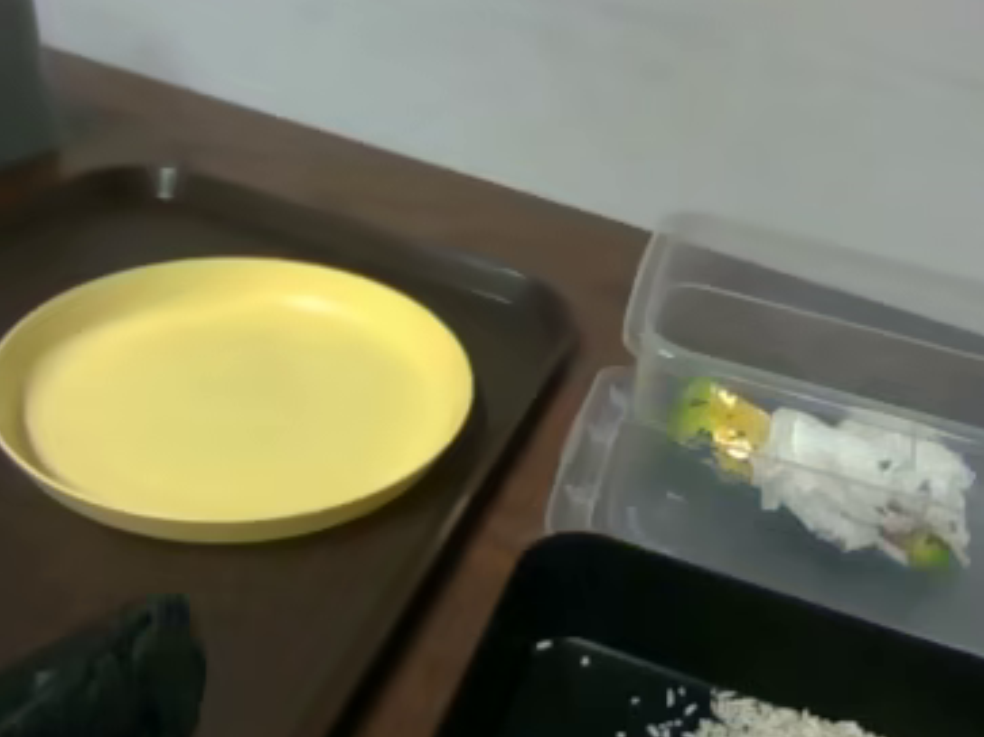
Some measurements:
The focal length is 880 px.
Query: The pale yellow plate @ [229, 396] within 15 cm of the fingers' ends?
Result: No.
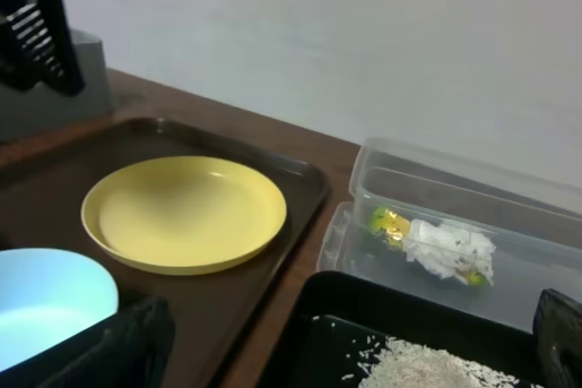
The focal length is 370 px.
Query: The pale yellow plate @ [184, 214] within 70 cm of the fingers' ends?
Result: Yes.
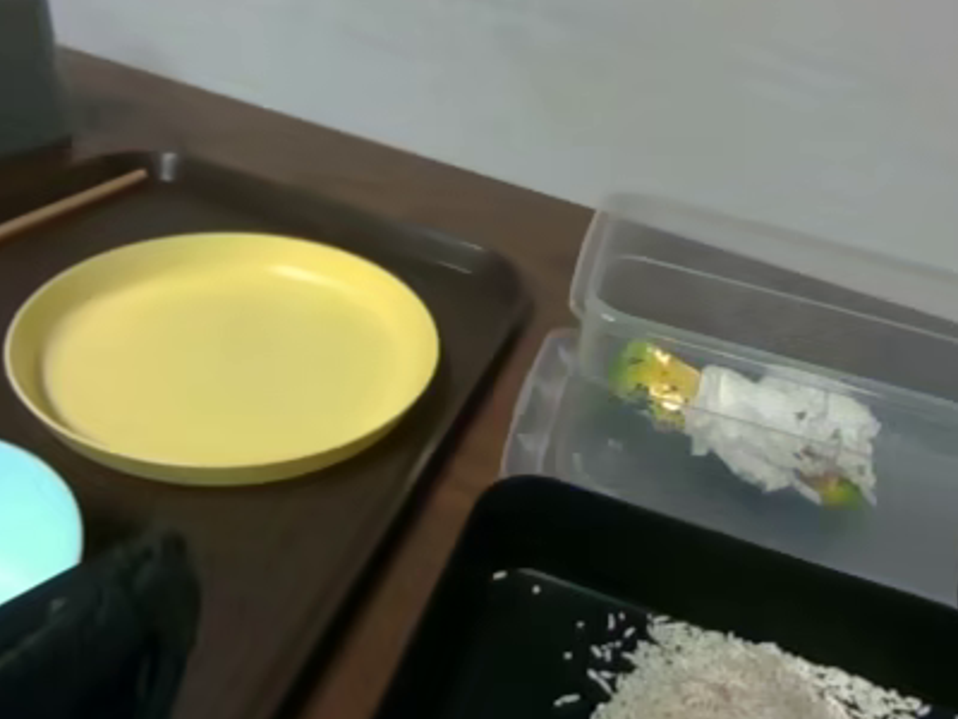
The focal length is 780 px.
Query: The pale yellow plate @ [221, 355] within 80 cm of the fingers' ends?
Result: Yes.
